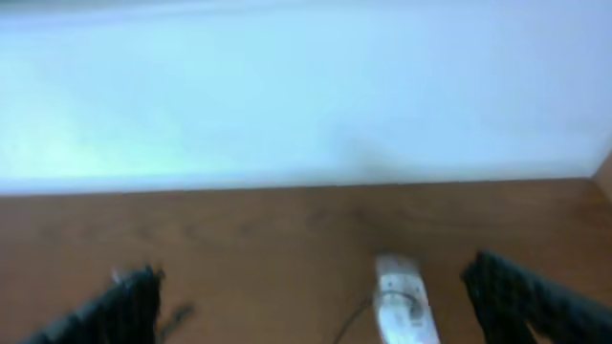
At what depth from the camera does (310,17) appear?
421 millimetres

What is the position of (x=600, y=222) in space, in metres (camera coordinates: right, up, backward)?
(0.518, -0.090, -0.537)

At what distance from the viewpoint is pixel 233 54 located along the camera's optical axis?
46.1 centimetres

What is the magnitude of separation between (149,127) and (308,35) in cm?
33.2

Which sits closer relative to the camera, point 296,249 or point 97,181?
point 296,249

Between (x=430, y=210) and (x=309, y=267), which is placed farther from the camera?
(x=430, y=210)

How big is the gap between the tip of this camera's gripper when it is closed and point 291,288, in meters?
0.432

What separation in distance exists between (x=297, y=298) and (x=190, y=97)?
37.0 centimetres

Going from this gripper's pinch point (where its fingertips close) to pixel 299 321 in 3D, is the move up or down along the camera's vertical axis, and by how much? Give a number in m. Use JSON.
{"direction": "down", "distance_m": 0.192}

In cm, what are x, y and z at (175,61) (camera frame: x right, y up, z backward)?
(-19.4, 16.6, -46.9)

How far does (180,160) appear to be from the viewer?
62.2 cm

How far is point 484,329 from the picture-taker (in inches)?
3.21

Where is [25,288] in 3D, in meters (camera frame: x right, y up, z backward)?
(-0.481, -0.203, -0.532)

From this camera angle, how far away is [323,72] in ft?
1.576

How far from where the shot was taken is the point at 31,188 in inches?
26.99

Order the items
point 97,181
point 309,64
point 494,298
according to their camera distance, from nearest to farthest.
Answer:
point 494,298 < point 309,64 < point 97,181

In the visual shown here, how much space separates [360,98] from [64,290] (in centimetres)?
59.7

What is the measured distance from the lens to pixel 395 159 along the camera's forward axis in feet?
2.025

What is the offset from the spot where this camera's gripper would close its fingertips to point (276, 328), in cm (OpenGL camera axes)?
(-3.9, -20.0, -36.5)

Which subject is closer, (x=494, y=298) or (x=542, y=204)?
(x=494, y=298)

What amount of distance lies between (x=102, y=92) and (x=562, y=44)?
0.709 meters

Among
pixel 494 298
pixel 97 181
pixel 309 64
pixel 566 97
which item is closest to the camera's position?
pixel 494 298

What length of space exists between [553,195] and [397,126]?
1.077 feet

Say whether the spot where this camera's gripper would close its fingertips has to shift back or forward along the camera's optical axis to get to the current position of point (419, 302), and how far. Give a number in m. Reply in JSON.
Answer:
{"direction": "forward", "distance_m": 0.327}

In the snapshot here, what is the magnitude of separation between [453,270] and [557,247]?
0.599 ft

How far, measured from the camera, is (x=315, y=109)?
0.530 metres

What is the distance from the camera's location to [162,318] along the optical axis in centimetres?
48.1
